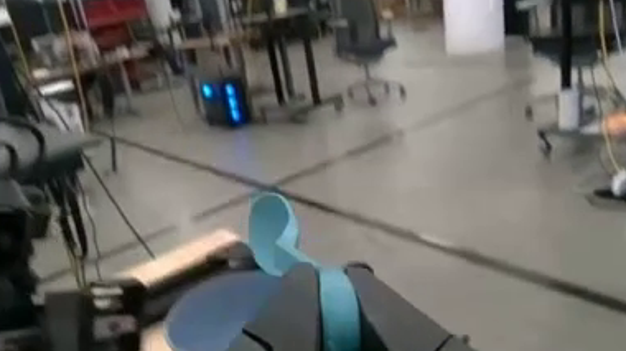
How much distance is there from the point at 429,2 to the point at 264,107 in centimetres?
242.5

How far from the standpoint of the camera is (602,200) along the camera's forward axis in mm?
2704

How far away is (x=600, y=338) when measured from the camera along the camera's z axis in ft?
5.923

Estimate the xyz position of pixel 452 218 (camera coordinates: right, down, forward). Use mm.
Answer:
(709, 222, 2785)

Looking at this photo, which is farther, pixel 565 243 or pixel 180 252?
pixel 565 243

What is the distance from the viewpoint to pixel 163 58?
18.233 feet

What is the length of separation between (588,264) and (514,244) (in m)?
0.321

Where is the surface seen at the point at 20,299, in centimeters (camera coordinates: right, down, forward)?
(-16.6, 7.0, 29.0)

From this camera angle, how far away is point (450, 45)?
612.0cm

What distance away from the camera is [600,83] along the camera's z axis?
3408 millimetres

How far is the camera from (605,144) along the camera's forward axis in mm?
3051

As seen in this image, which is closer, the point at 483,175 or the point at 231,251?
the point at 231,251

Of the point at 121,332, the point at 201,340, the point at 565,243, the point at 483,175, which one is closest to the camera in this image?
the point at 121,332

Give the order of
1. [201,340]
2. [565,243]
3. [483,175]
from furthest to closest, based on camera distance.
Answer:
[483,175]
[565,243]
[201,340]

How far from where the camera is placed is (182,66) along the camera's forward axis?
5.571 metres

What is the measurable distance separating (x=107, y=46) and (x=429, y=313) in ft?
14.648

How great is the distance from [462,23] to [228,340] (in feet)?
19.659

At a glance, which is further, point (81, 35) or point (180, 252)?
point (81, 35)

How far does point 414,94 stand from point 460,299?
133.48 inches

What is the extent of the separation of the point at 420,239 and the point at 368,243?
25.6 cm

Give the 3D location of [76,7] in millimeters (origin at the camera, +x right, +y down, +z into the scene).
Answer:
(-2296, -1629, 5115)

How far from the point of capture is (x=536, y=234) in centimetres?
250.1

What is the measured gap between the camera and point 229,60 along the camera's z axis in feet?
17.592
